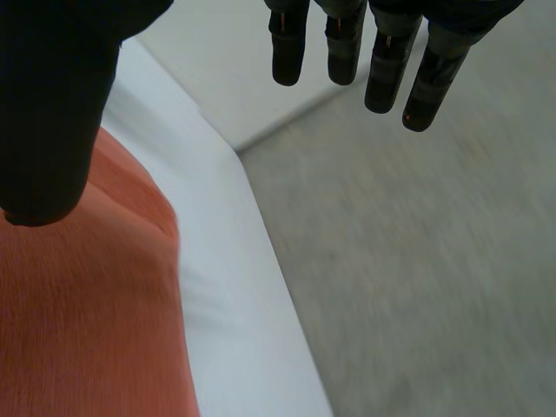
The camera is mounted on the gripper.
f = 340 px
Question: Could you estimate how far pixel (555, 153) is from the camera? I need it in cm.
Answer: It's about 53.8 cm away.

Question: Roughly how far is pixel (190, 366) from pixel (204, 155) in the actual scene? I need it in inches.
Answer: Estimated: 15.0 in.

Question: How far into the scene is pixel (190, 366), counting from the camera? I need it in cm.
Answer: Pixel (190, 366) sits about 27.0 cm away.

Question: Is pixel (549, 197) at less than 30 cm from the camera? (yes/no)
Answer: no

